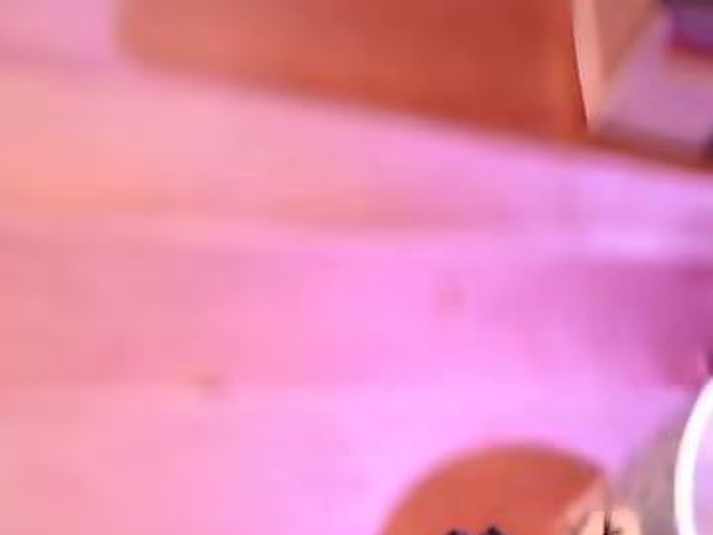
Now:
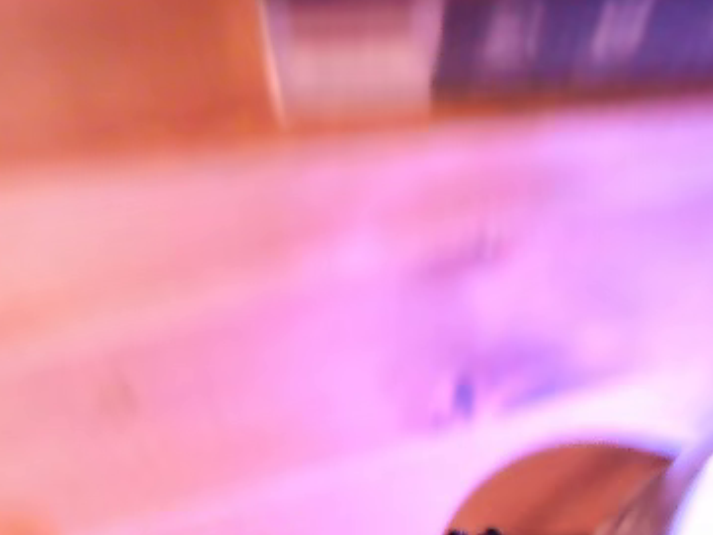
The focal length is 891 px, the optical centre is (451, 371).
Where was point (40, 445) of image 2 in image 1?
[388, 314]
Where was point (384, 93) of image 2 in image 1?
[672, 134]
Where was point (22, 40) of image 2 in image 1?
[397, 26]
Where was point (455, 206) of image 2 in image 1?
[711, 231]
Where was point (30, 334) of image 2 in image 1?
[387, 230]
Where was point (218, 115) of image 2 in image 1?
[539, 119]
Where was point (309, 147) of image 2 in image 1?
[605, 159]
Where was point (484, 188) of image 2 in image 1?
out of view
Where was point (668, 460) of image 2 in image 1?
out of view
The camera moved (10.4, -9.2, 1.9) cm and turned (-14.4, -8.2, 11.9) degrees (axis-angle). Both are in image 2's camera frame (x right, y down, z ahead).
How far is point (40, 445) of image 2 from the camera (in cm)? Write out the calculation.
Match in image 1: (388, 314)
Lens distortion: small
Without the rotation = (388, 314) rotated by (14.4, 8.2, -11.9) degrees = (481, 84)
Shift in x = 481 − 40 = 441 px
Pixels from centre = 481 − 451 = 30 px
Depth = (focal length × move right − pixels from centre × move ahead) ÷ shift = (891 × 10.4 − 30 × 1.9) ÷ 441 = (9266.4 − 57) ÷ 441 = 9209.4 ÷ 441 = 20.9 cm
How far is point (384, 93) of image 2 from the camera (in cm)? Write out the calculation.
Match in image 1: (672, 134)
Lens distortion: small
Without the rotation = (672, 134) rotated by (14.4, 8.2, -11.9) degrees = (759, -211)
Shift in x = 759 − 384 = 375 px
Pixels from centre = 759 − 451 = 308 px
Depth = (focal length × move right − pixels from centre × move ahead) ÷ shift = (891 × 10.4 − 308 × 1.9) ÷ 375 = (9266.4 − 585.2) ÷ 375 = 8681.2 ÷ 375 = 23.1 cm
